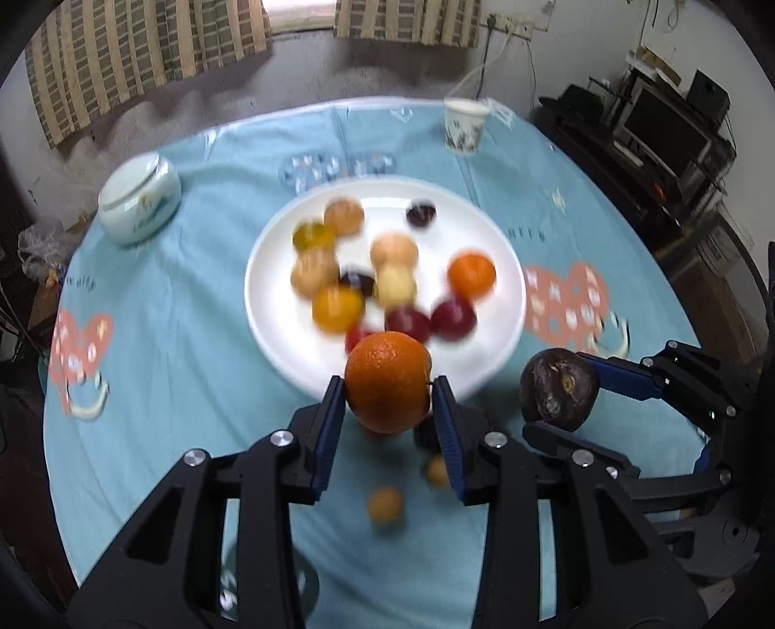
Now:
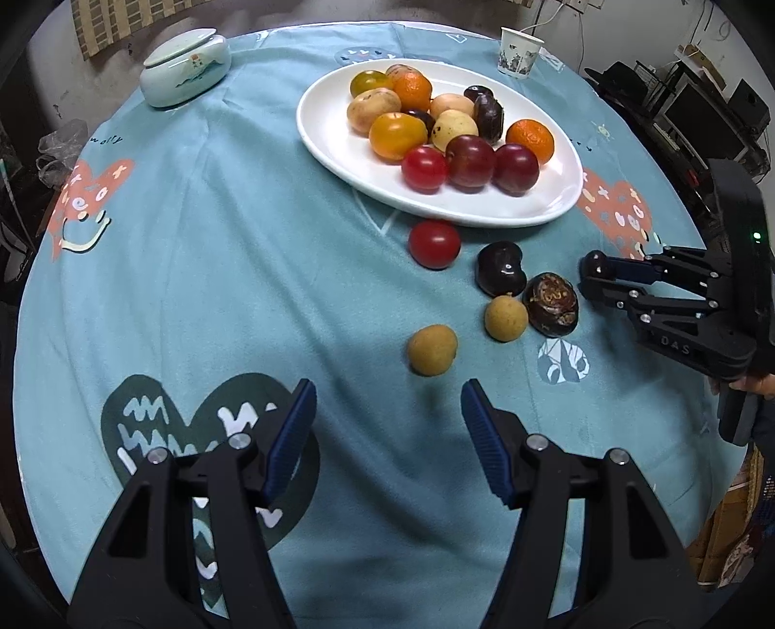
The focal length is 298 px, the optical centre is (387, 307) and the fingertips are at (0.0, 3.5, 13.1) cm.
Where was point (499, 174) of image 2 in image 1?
[437, 333]
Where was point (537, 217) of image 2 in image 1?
[478, 373]
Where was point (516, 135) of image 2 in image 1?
[455, 277]
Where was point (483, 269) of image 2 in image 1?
[421, 437]
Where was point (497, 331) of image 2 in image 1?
[435, 484]
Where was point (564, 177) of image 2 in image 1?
[508, 305]
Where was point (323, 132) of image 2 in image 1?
[271, 307]
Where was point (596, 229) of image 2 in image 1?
[544, 345]
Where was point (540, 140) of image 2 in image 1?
[479, 276]
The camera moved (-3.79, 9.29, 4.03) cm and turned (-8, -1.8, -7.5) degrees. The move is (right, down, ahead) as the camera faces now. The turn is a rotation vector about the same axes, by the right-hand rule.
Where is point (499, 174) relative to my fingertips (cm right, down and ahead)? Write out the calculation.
In image 1: (437, 333)
Lens distortion: too large to triangulate
Depth by eye ≈ 19.7 cm
Right of the camera ≈ 8.4 cm
Down from the camera ≈ -10.0 cm
Offset = (right, down, depth) - fingertips = (8.4, -10.0, 19.7) - (0.0, 3.5, 13.1) = (8.4, -13.5, 6.6) cm
Between the fingers? no
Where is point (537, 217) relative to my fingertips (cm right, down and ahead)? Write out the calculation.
In image 1: (478, 373)
Lens distortion: too large to triangulate
Depth by eye ≈ 16.7 cm
Right of the camera ≈ 9.6 cm
Down from the camera ≈ -5.7 cm
Offset = (right, down, depth) - fingertips = (9.6, -5.7, 16.7) - (0.0, 3.5, 13.1) = (9.6, -9.2, 3.6) cm
Between the fingers? no
